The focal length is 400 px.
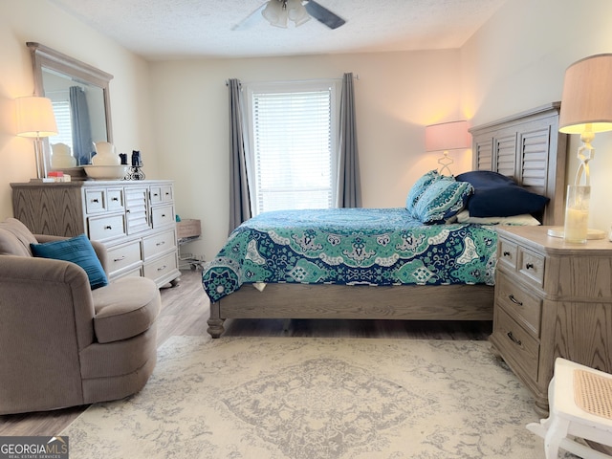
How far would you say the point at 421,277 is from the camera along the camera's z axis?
2.66 m

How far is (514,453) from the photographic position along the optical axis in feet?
5.28

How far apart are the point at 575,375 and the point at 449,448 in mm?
569

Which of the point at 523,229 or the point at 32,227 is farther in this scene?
the point at 32,227

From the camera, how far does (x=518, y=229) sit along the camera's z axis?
2.19 m

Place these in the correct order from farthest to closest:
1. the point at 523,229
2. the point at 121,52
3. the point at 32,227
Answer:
1. the point at 121,52
2. the point at 32,227
3. the point at 523,229

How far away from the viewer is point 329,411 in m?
1.91

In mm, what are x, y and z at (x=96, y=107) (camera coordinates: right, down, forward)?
(-2007, -1166, 3807)

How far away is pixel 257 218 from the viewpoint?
133 inches

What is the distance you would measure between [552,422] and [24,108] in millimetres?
3495

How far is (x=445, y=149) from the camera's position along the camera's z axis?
4.31 meters

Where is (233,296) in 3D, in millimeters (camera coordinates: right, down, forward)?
(-507, 474, 2799)

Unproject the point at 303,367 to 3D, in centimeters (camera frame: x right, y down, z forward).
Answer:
(-1, 82, 235)

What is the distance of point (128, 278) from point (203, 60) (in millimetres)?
3374

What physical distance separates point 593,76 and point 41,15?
374cm

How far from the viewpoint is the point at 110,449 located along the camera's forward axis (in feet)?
5.49

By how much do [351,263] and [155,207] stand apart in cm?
221

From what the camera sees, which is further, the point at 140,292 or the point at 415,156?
the point at 415,156

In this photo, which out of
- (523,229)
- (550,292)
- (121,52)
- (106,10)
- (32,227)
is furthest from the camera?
(121,52)

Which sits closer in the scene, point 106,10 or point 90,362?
point 90,362

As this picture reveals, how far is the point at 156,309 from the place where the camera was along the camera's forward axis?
2203 millimetres

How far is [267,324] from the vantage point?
121 inches

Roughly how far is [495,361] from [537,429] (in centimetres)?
82
